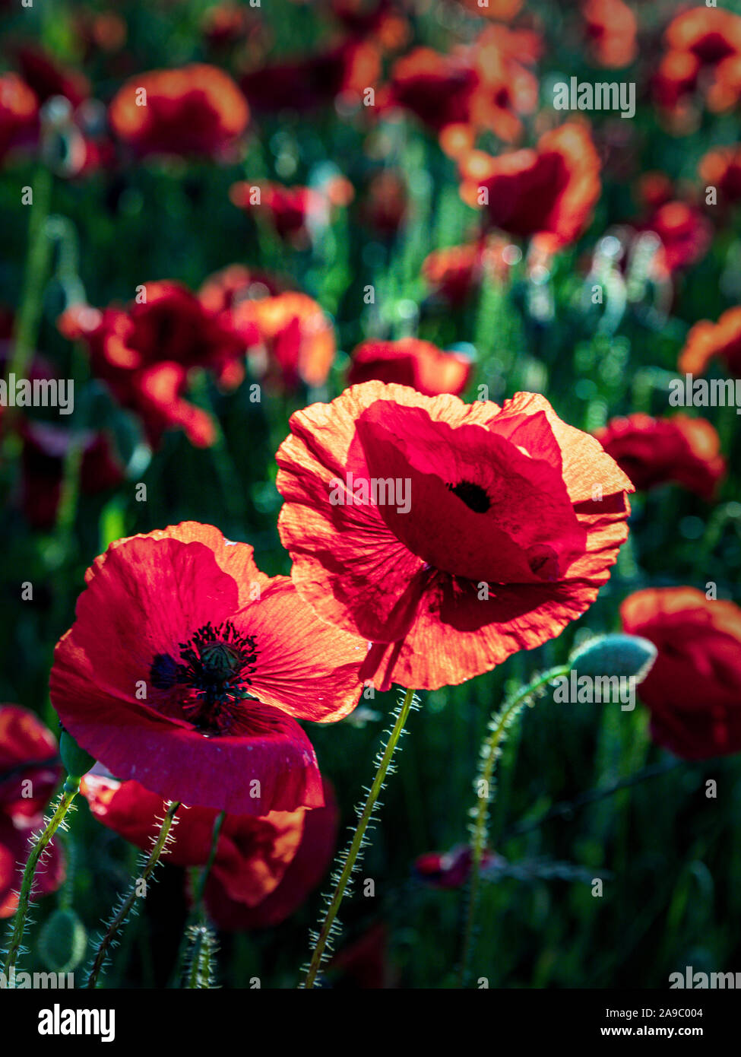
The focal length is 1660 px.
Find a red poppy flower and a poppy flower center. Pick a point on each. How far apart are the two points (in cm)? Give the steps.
Red poppy flower: pixel (448, 525), depth ≈ 32.9 cm
Poppy flower center: pixel (210, 675), depth ≈ 34.5 cm
Offset across the image ≈ 5.8 cm
Depth offset = 34.5 - 32.9 = 1.6 cm
Distance = sqrt(offset across the image^2 + depth offset^2) = sqrt(5.8^2 + 1.6^2) = 6.0 cm
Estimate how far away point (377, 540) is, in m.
0.350
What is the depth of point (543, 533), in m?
0.340
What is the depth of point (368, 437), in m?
0.337
